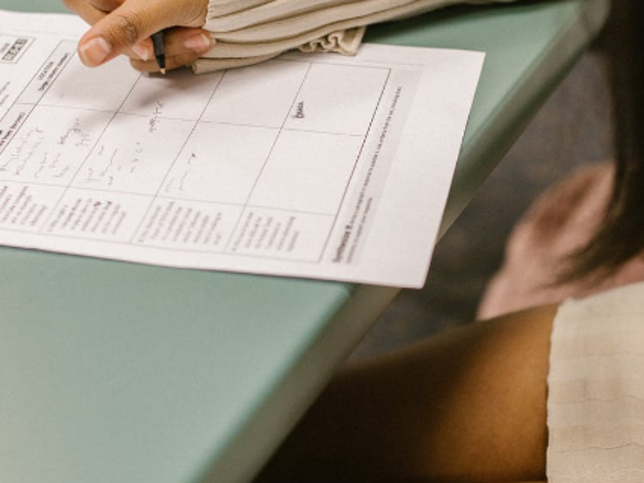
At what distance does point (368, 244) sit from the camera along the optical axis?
0.47m

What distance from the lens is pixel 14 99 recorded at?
1.85ft

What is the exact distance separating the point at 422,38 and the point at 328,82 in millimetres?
69

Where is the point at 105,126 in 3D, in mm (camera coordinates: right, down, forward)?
(-110, -59, 544)

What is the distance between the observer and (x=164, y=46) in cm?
57

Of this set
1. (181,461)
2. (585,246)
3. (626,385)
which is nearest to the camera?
(181,461)

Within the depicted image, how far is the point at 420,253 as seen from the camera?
46 centimetres

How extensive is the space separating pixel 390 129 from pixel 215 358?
166 millimetres

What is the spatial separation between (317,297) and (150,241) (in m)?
0.08

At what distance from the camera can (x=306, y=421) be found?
69cm

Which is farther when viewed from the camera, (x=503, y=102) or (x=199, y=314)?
(x=503, y=102)

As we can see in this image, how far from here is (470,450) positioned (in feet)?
2.12

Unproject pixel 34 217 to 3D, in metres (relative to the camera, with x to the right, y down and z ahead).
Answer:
(-0.13, -0.01, 0.49)

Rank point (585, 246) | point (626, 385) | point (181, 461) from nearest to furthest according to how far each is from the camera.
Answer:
1. point (181, 461)
2. point (585, 246)
3. point (626, 385)

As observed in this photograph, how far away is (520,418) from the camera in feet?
2.10

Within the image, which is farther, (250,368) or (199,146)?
(199,146)

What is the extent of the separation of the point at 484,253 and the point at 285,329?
3.34 ft

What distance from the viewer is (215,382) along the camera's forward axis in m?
0.41

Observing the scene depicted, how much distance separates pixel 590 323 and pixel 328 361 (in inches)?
10.5

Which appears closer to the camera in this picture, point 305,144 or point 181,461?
point 181,461

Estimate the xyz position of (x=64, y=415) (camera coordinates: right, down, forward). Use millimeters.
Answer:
(-96, 65, 404)

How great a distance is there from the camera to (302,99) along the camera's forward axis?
56 centimetres

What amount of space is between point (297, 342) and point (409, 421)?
0.26m
